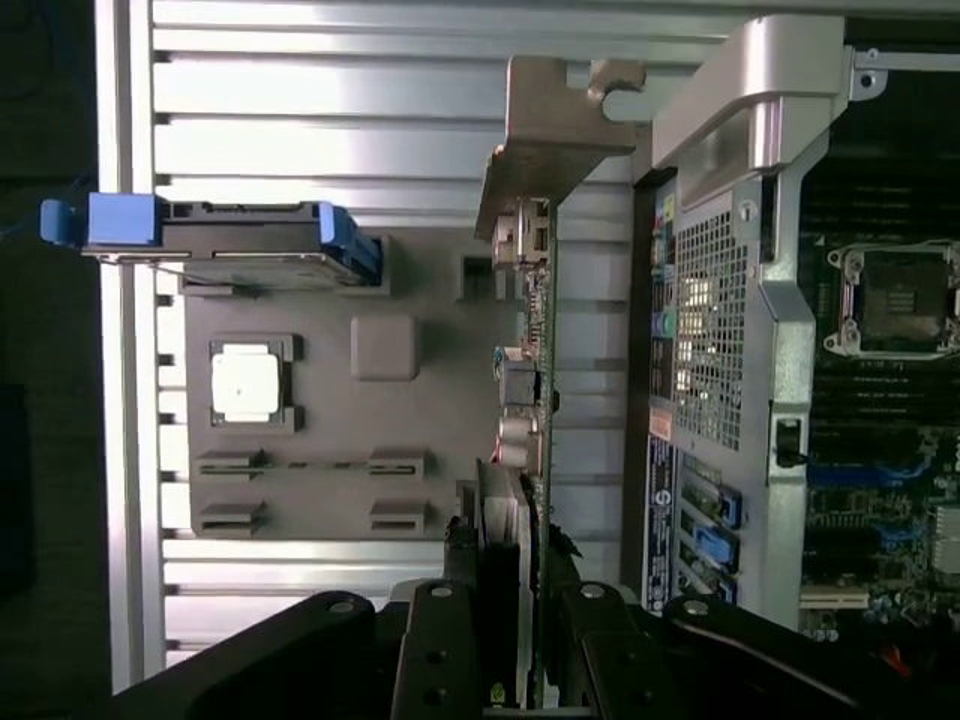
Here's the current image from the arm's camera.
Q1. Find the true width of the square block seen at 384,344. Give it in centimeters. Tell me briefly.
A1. Around 2.8 cm across.

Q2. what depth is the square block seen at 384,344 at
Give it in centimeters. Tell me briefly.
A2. About 25.4 cm.

